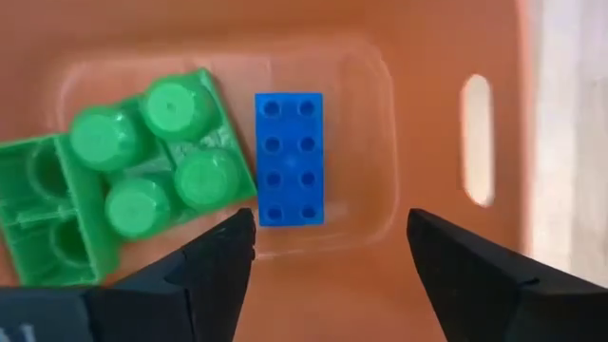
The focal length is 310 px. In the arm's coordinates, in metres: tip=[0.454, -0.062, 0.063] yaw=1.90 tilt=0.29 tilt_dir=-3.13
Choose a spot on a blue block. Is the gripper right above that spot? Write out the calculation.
Blue block: pixel (289, 159)
Spot straight below the gripper: (326, 215)
Offset right in the image: about -0.015 m
Offset up in the image: about 0.024 m
Image right, in the arm's axes = (cos(yaw), sin(yaw)) = (cos(1.90), sin(1.90)) = (-0.323, 0.946)
Image up, in the arm's axes = (-sin(yaw), cos(yaw)) = (-0.946, -0.323)
Move = offset right * image right + offset up * image up = -0.015 * (-0.323, 0.946) + 0.024 * (-0.946, -0.323) = (-0.018, -0.022) m
Target = tip + move = (0.454, -0.062) + (-0.018, -0.022) = (0.436, -0.084) m
Distance to move = sqrt((-0.018)^2 + (-0.022)^2) = 0.028 m
Lined up (within 0.02 m)? 0.028 >= 0.02, so no
